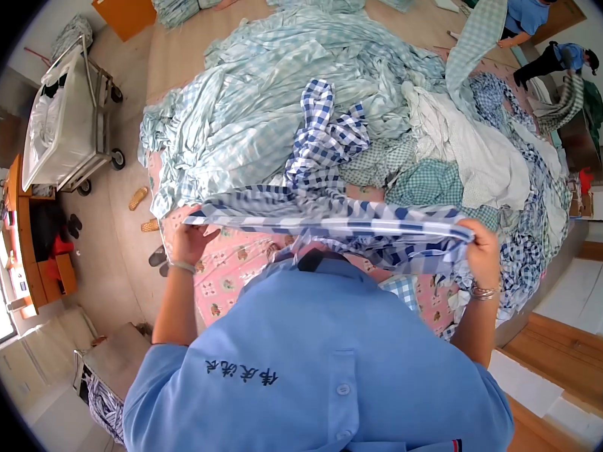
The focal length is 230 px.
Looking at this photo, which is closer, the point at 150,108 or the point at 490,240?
the point at 490,240

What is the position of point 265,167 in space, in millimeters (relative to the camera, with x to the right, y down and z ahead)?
(-189, -303, 1162)

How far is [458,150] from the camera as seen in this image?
3.629 ft

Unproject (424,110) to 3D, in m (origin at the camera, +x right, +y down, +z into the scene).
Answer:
(0.751, -0.729, 1.161)

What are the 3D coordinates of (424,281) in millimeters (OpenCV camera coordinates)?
(818, 377, 1361)

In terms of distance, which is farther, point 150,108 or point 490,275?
point 150,108

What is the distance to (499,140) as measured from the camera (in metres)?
1.03

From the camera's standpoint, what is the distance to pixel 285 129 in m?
1.09

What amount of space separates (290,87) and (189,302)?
1.05 m

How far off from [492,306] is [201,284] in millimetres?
1413

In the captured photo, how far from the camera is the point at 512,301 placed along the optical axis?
1.05 meters

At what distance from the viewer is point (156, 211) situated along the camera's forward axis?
1264mm

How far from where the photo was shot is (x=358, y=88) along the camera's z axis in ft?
3.56

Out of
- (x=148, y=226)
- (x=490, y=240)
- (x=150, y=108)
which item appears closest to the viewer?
(x=490, y=240)

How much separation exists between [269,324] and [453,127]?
1475 millimetres

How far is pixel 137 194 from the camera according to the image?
4.791 ft

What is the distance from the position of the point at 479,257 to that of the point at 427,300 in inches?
52.98

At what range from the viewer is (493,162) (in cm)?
102.4

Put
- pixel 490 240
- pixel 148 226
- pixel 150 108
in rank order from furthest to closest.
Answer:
pixel 148 226 > pixel 150 108 > pixel 490 240

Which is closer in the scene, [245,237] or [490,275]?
[490,275]

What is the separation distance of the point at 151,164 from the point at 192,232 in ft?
3.81

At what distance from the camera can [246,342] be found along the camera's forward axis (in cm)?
19.7

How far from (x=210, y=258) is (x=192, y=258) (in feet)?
2.96
